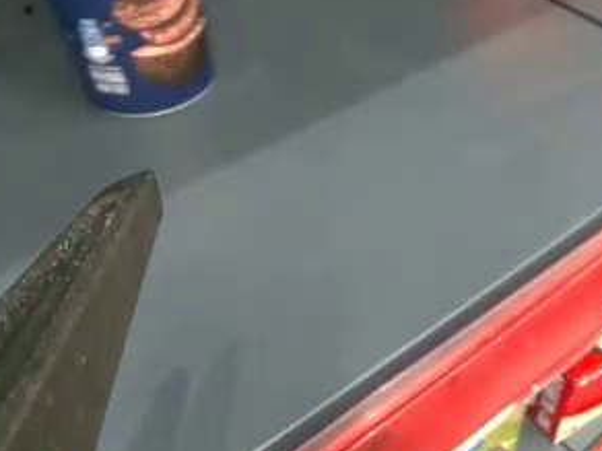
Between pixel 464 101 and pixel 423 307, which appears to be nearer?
pixel 423 307

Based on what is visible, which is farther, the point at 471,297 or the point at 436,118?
the point at 436,118

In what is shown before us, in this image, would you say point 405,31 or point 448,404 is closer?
point 448,404

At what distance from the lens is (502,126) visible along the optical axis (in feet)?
1.03

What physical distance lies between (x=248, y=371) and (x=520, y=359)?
10.4cm

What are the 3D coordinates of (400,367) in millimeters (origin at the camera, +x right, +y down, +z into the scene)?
(35, 49, 232)

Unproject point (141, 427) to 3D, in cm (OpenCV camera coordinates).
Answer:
(-5.1, 6.6, 22.7)

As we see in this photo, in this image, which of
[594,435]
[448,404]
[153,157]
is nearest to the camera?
[448,404]

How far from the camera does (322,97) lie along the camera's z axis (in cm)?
34.2

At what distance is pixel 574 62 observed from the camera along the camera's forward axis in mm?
347

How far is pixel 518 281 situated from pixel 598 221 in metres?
0.05

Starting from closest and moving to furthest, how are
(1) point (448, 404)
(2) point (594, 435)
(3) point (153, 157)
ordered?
(1) point (448, 404) < (3) point (153, 157) < (2) point (594, 435)

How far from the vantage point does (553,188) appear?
283 millimetres

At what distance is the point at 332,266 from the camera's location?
266mm

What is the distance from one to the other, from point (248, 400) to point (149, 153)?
0.14 metres

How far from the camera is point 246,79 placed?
35.7 cm

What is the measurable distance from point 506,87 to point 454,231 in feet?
0.35

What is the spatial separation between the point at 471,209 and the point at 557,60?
125 mm

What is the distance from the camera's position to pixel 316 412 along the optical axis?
8.79 inches

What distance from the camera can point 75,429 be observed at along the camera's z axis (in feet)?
0.31

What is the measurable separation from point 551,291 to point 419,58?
160 mm

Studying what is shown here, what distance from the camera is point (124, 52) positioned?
12.65 inches

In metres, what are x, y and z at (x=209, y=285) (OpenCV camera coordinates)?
(-0.034, 0.023, 0.265)
